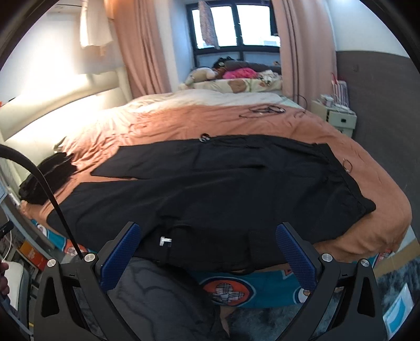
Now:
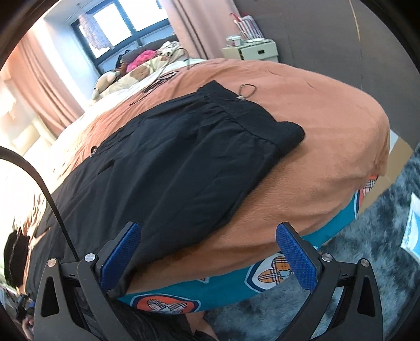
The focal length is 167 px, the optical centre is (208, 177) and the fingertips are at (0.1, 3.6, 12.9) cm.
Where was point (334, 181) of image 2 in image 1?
[377, 236]
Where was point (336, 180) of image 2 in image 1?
[378, 236]
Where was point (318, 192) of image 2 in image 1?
[370, 238]
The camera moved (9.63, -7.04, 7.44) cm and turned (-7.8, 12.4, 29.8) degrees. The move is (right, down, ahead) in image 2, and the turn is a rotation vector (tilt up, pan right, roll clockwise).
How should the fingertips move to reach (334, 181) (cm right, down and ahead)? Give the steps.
Same point in image 1: (377, 236)
Lens distortion: too large to triangulate
Estimated depth ≈ 18.4 cm
Right of the camera ≈ 17.5 cm
Down from the camera ≈ 0.5 cm
From the fingertips = (right, down, depth) - fingertips = (17.5, 0.5, 18.4) - (0.1, 3.6, 12.9) = (17.4, -3.1, 5.5) cm
If I closed now, would that point be between the fingertips? no
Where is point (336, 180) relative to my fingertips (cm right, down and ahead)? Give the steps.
Same point in image 1: (378, 236)
Lens distortion: too large to triangulate
Estimated depth ≈ 18.4 cm
Right of the camera ≈ 18.0 cm
Down from the camera ≈ 0.4 cm
From the fingertips = (right, down, depth) - fingertips = (18.0, 0.4, 18.4) - (0.1, 3.6, 12.9) = (17.9, -3.2, 5.5) cm
If I closed now, would that point be between the fingertips? no
